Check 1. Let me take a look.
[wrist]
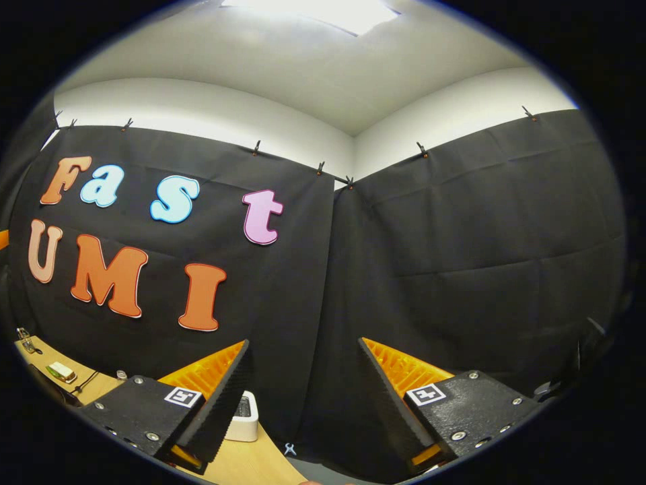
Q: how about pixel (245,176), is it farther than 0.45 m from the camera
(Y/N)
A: Y
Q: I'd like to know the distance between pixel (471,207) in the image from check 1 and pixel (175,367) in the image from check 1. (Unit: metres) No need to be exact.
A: around 1.4 m
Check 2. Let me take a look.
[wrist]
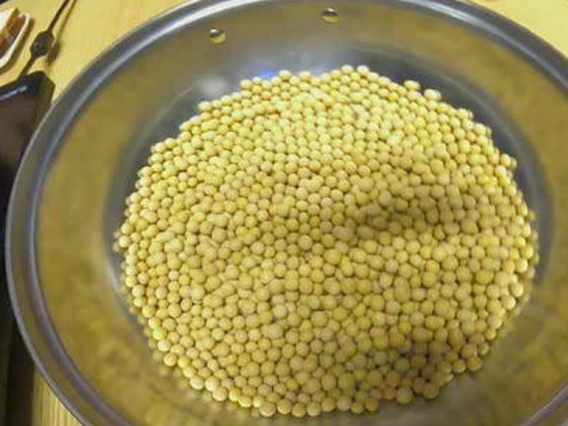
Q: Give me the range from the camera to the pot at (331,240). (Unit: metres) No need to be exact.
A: around 0.2 m
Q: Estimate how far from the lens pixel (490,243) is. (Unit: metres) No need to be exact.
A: around 0.2 m
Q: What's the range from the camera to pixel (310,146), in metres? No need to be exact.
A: around 0.2 m
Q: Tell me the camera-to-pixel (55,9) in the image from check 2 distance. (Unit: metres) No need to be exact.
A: around 0.5 m
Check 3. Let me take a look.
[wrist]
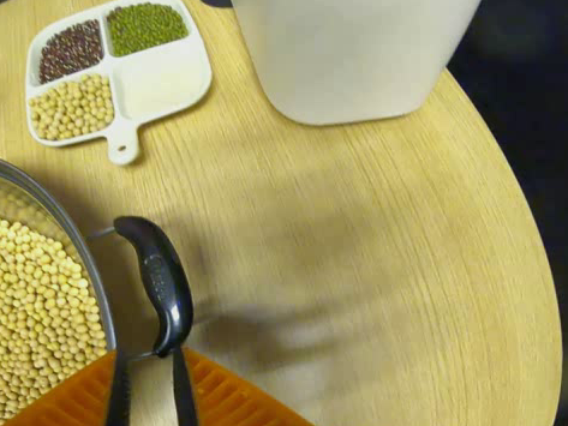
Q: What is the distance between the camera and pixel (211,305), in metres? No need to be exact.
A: around 0.2 m
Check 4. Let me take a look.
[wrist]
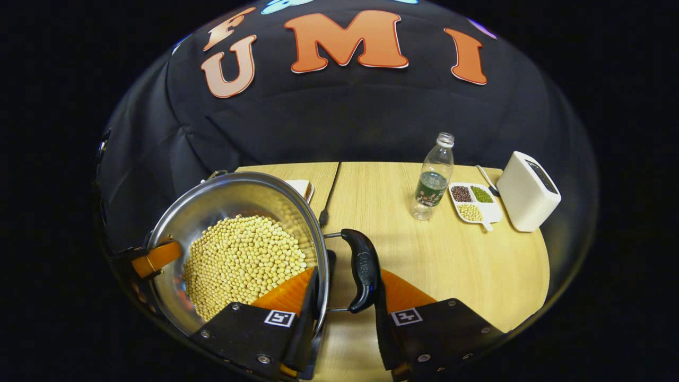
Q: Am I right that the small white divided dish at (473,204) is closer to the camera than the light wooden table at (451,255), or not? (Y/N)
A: N
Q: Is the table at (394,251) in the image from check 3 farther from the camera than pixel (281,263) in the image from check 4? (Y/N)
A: Y
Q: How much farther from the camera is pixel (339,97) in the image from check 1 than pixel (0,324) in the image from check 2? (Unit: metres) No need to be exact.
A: 1.7 m
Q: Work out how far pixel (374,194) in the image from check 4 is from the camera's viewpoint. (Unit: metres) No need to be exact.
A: around 0.4 m
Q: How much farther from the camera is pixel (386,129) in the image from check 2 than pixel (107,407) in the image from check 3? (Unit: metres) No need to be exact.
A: 0.1 m
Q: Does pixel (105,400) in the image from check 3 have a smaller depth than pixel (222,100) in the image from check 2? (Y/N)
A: Y
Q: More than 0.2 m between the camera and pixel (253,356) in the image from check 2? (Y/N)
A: N
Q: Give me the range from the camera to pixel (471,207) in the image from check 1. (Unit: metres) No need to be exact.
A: around 0.7 m
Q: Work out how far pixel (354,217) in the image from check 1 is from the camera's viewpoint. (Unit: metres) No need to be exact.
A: around 1.2 m
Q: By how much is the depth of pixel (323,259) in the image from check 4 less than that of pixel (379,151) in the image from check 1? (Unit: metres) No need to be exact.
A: 1.9 m
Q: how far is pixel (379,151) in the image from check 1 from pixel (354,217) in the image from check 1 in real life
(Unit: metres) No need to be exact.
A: around 1.3 m
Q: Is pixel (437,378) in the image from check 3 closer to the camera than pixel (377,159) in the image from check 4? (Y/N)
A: Y
